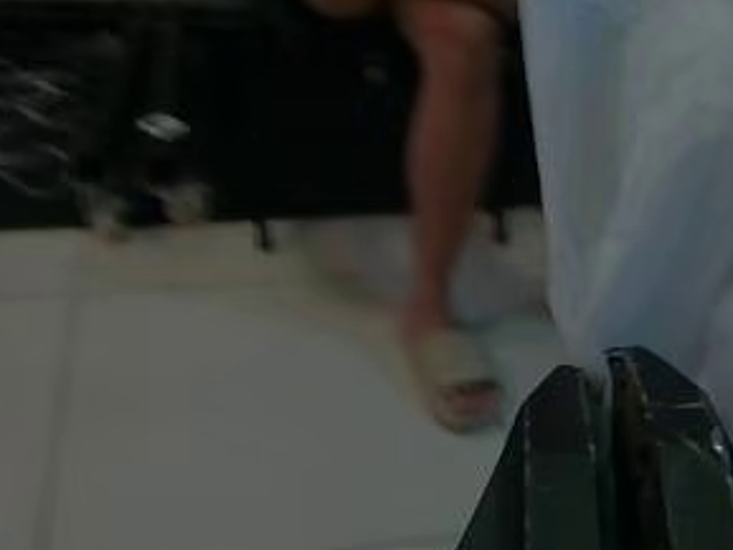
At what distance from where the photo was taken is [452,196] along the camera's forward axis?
117.0 cm

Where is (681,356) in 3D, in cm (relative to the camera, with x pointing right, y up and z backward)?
(3.6, -0.9, -11.3)

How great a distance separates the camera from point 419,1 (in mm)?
1144

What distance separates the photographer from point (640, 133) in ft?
0.398

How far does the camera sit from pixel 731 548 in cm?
7.1

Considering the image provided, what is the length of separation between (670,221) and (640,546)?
5.0 centimetres

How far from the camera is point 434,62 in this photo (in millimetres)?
1127

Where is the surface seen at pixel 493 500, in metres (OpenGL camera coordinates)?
(0.011, -0.019, -0.089)

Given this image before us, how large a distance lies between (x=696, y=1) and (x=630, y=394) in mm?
60

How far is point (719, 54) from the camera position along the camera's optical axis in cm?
11.8

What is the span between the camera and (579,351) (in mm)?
117

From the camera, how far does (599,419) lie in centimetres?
9.2

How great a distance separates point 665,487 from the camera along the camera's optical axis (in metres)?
0.077

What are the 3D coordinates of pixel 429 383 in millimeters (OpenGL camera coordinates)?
(74, -121, -1169)
